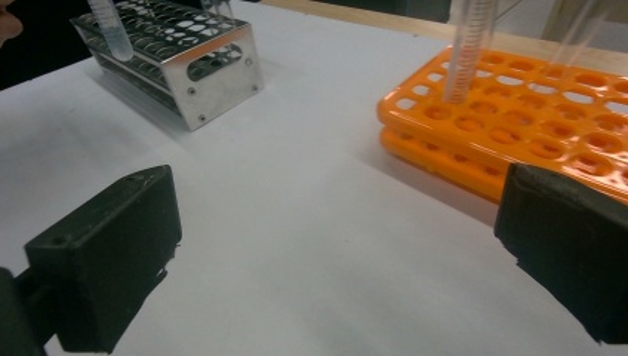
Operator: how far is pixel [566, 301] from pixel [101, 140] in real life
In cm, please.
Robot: 38.7
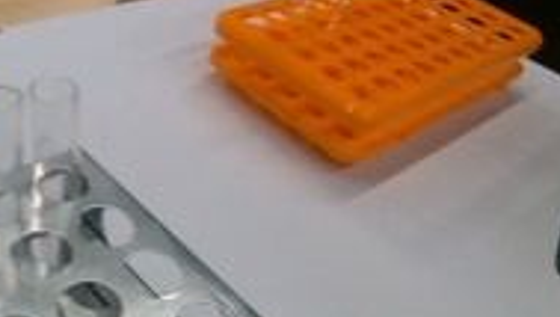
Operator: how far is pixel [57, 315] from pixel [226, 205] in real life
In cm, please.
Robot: 17.3
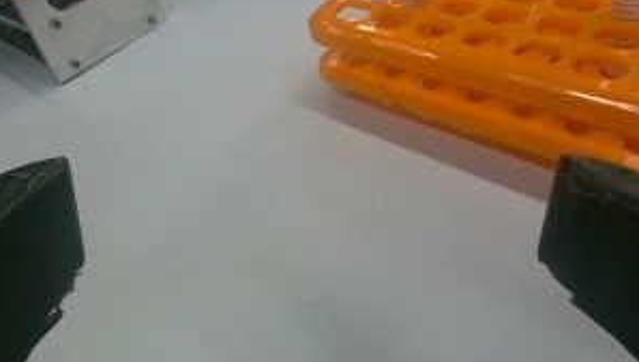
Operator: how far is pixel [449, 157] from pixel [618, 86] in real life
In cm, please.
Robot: 7.3
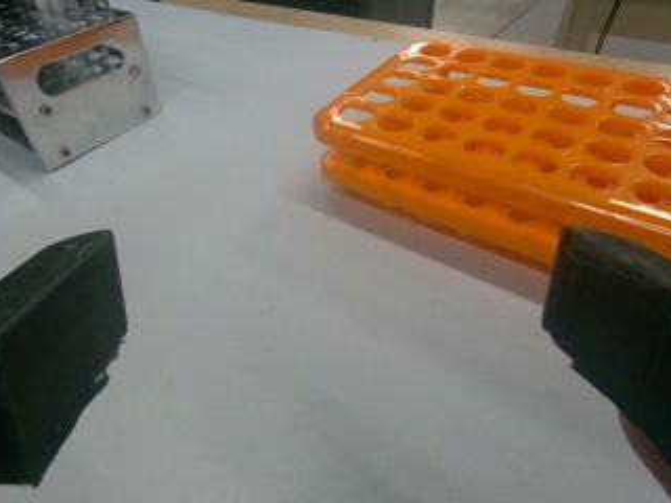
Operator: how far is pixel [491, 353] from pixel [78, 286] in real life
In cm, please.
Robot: 16.1
